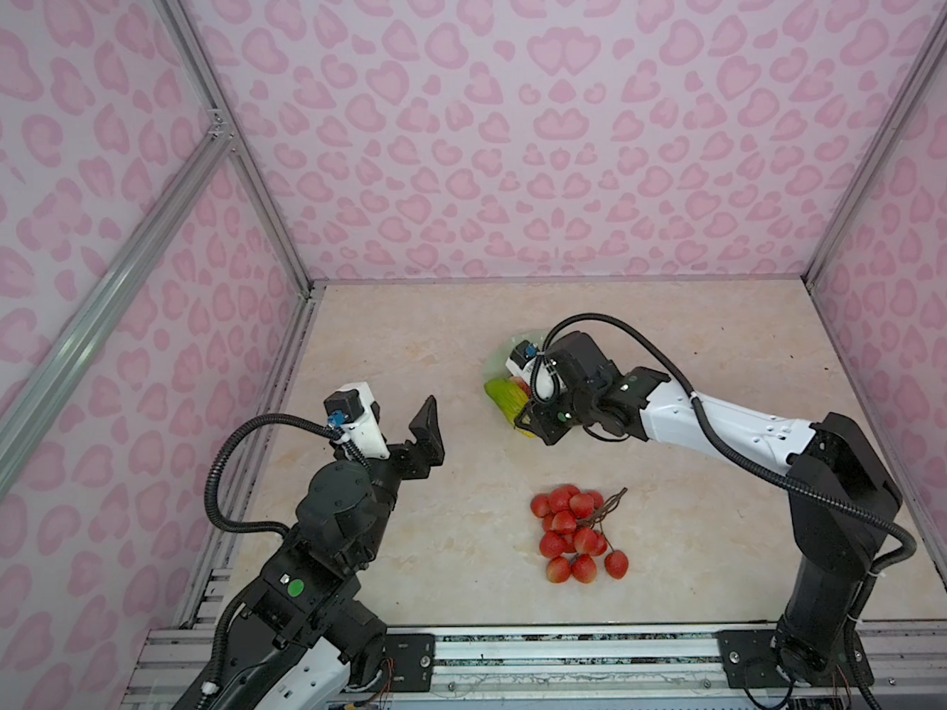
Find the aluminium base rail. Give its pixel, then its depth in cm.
(653, 664), 76.0 cm
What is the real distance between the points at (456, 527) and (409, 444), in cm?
32.7
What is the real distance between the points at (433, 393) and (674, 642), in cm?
58.5
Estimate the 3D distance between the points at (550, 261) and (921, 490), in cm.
83.8
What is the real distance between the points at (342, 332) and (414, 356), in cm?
18.3
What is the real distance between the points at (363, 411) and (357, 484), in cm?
10.3
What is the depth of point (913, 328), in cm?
96.3
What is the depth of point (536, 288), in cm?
122.6
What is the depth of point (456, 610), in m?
0.802
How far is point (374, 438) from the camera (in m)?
0.604
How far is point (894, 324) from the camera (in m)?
1.018
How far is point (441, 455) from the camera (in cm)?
65.4
